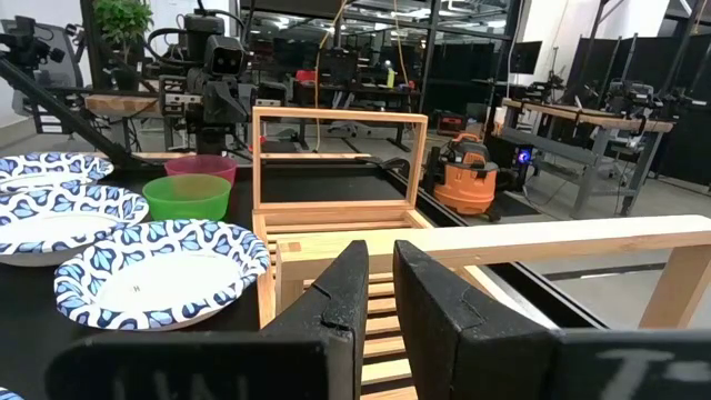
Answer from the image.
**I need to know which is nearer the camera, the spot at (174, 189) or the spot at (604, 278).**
the spot at (174, 189)

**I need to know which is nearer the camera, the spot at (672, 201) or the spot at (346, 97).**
the spot at (672, 201)

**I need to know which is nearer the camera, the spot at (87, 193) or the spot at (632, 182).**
the spot at (87, 193)

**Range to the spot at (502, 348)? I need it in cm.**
about 5 centimetres

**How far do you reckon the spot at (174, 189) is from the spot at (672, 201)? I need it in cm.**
about 484 centimetres

